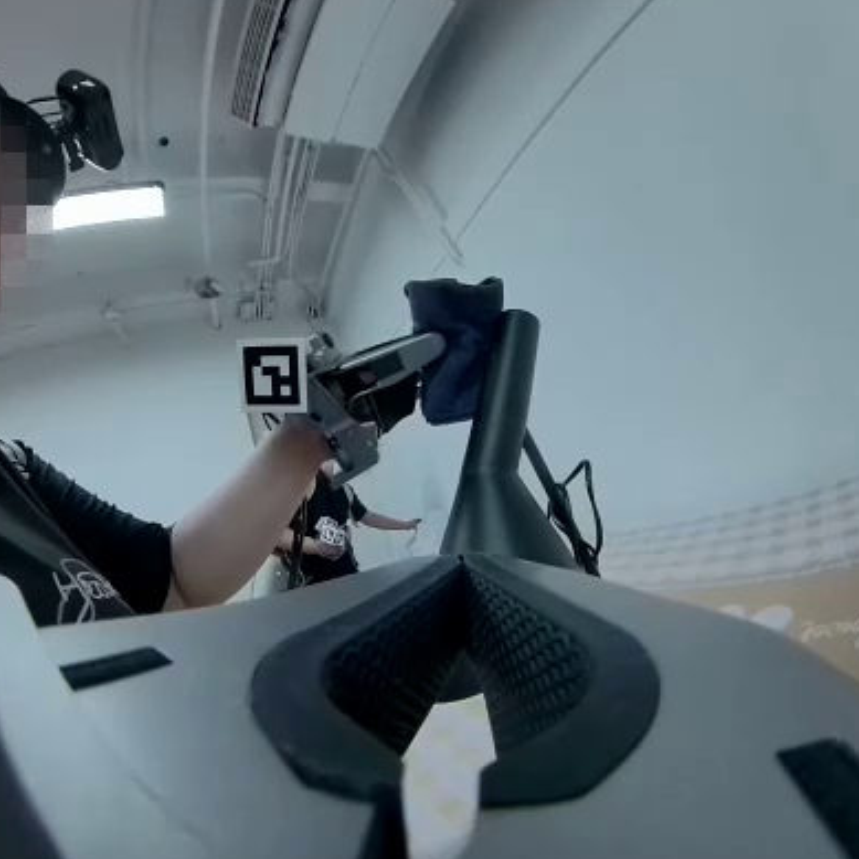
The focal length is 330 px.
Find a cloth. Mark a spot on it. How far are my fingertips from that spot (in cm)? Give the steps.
Where the fingertips would meet: at (442, 546), depth ~ 10.7 cm
Cloth: at (458, 310), depth ~ 31.6 cm
Ahead = object depth - fingertip depth = 31.6 - 10.7 = 20.9 cm
Right of the fingertips ~ 0.2 cm
Down from the fingertips ~ -13.0 cm
Distance = sqrt(ahead**2 + right**2 + down**2) = sqrt(20.9**2 + 0.2**2 + (-13.0)**2) = 24.6 cm
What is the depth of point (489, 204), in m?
1.321
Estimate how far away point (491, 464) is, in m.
0.247
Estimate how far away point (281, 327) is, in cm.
278.7
